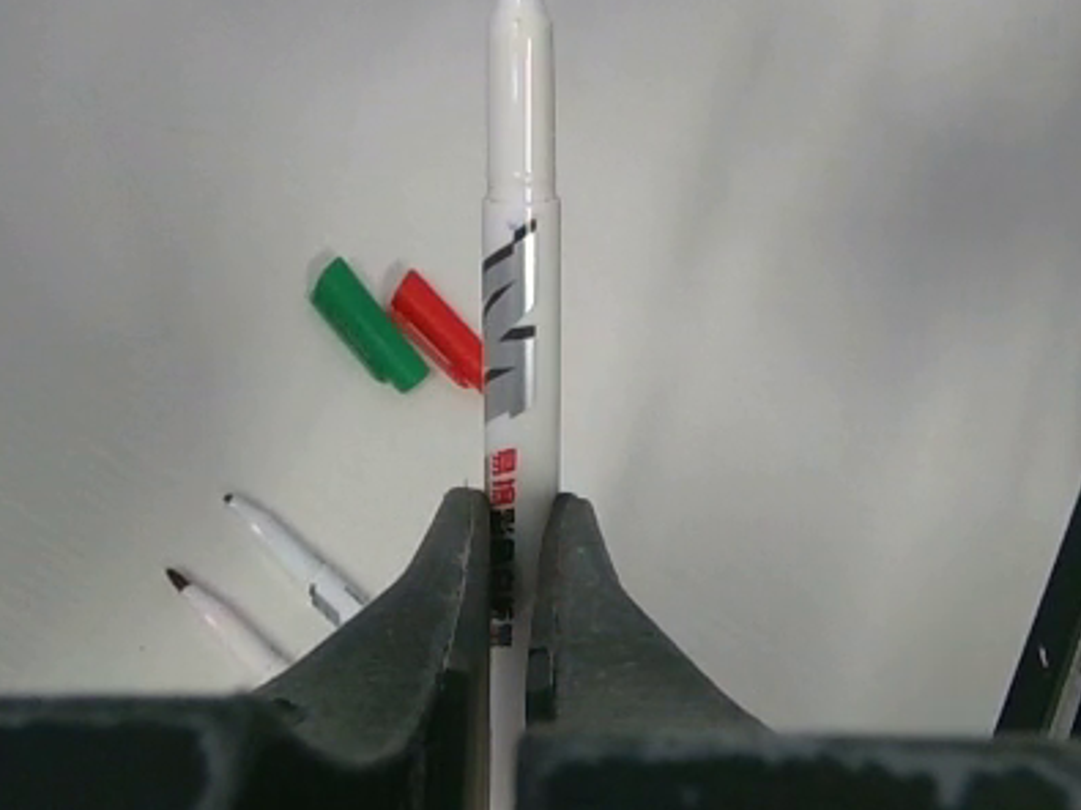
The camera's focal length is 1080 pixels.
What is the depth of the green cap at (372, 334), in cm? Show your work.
Physical span ≈ 4.0 cm
Endpoints: (321, 273), (414, 385)
Apparent span = √((414 - 321)² + (385 - 273)²) = 146 px
Distance from the camera = focal length · physical span / apparent span = 1080 · 4.0 / 146 = 29.6 cm
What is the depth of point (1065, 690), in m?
0.369
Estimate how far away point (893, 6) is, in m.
0.418
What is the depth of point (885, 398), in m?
0.367
